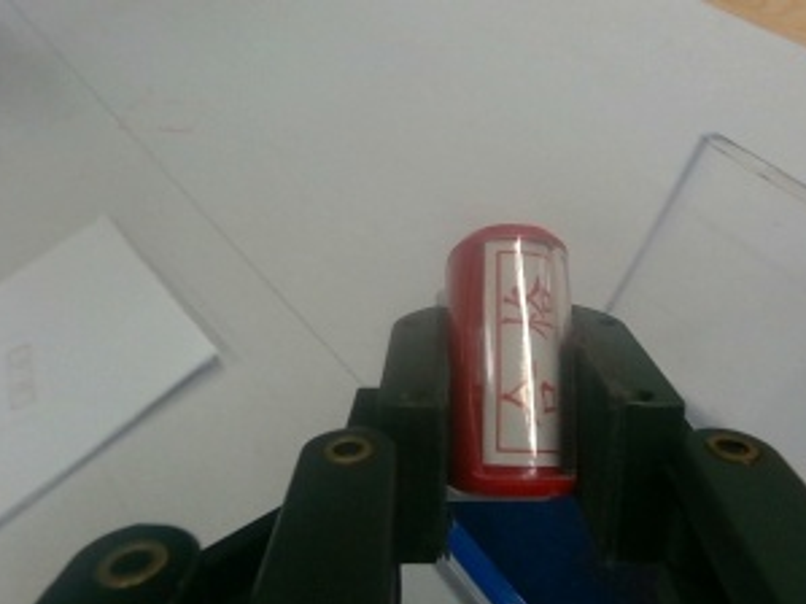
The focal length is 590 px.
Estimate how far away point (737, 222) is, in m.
0.255
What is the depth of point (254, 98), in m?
0.322
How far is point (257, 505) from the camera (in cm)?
20.3
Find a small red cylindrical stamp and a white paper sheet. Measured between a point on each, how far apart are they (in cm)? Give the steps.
Small red cylindrical stamp: pixel (505, 273), depth ≈ 9.7 cm
White paper sheet: pixel (41, 368), depth ≈ 23.6 cm
Offset in the image plane ≈ 17.7 cm
Depth offset = 23.6 - 9.7 = 13.9 cm
Distance = √(offset in the image plane² + depth offset²) = √(17.7² + 13.9²) = 22.5 cm
